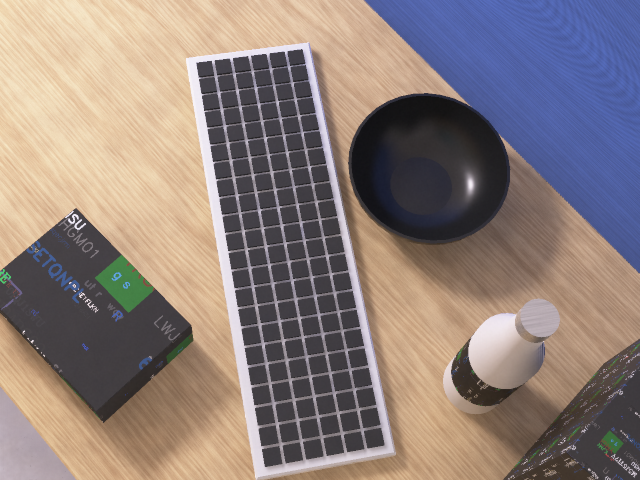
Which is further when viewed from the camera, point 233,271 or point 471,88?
point 471,88

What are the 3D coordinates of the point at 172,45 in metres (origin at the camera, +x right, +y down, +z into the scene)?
(-0.154, -0.204, 1.109)

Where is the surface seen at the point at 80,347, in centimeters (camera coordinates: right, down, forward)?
(-21.2, 9.5, 93.7)

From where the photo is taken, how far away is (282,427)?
96.6 cm

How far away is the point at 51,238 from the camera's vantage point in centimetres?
96.9

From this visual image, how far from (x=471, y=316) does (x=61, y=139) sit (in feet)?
1.458

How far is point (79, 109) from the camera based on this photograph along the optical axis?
1.076 meters

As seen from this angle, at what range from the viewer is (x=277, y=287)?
1011 mm

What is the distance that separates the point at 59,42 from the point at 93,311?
316 millimetres

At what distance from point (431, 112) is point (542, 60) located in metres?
0.221

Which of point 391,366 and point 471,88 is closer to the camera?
point 391,366

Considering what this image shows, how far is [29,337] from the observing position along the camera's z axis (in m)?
0.937

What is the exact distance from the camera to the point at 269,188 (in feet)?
3.427

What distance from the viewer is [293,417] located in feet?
3.182

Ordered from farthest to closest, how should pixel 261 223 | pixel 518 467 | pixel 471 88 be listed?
pixel 471 88 → pixel 261 223 → pixel 518 467

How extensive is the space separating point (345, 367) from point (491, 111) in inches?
20.87

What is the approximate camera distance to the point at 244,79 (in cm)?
108.3

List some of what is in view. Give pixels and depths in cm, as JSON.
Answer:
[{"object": "bottle", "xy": [500, 357], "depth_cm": 85.2}, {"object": "box", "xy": [91, 314], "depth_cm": 94.8}]
